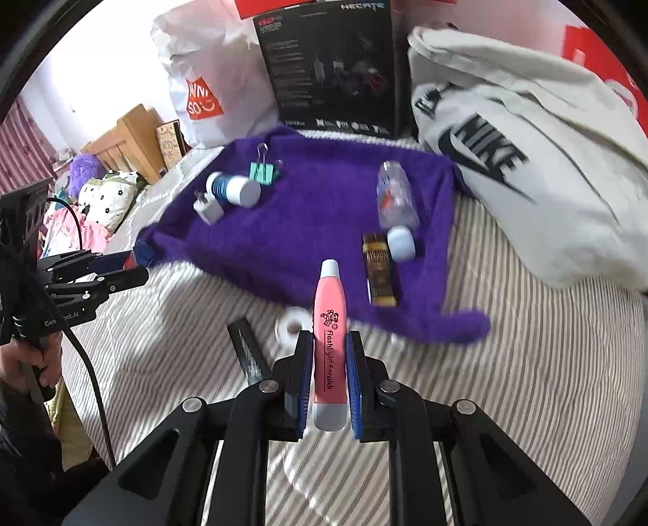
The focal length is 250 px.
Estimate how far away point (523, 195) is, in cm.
16.5
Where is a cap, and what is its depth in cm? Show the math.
Location: (399, 238)
Edges: (396, 226), (405, 261)
Span in pixels = √((405 − 396)² + (261 − 226)²) = 36 px
Real span ≈ 3.2 cm
Depth = focal length × real span ÷ span in pixels = 250 × 3.2 ÷ 36 = 22.2 cm
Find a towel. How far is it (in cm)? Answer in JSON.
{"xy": [271, 249], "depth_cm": 25.1}
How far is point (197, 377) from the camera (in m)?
0.19
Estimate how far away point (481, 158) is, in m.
0.20
